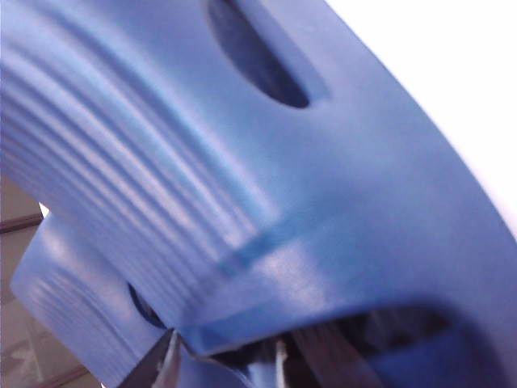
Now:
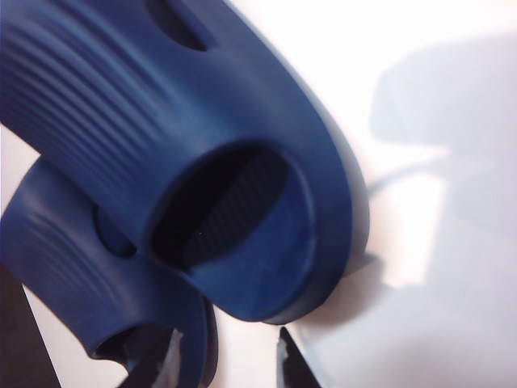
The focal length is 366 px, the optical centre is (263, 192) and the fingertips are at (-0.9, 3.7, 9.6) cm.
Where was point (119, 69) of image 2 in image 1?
[164, 148]
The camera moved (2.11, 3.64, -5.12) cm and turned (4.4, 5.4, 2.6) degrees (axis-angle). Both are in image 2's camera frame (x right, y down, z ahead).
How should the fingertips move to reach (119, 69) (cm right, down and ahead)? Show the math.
Same point in image 1: (164, 148)
Lens distortion: small
Corrected for the turn = (164, 148) rotated by (-4.4, -5.4, -2.6) degrees = (125, 181)
Shift in y = 181 - 69 = 112 px
Pixels from centre = 181 - 192 = -11 px
Depth = (focal length * move down - pixels from centre * move ahead) / shift = (366 * 3.64 - (-11) * (-5.12)) / 112 = (1332.24 - 56.32) / 112 = 1275.92 / 112 = 11.4 cm
Right of the camera = (x - centre x) * depth / focal length = (119 - 263) * 11.4 / 366 = -4.5 cm
Down from the camera = (y - centre y) * depth / focal length = (69 - 192) * 11.4 / 366 = -3.8 cm
Offset = (right, down, depth) - fingertips = (-4.5, -3.8, 11.4) - (-0.9, 3.7, 9.6) = (-3.6, -7.5, 1.8) cm
Between the fingers? no
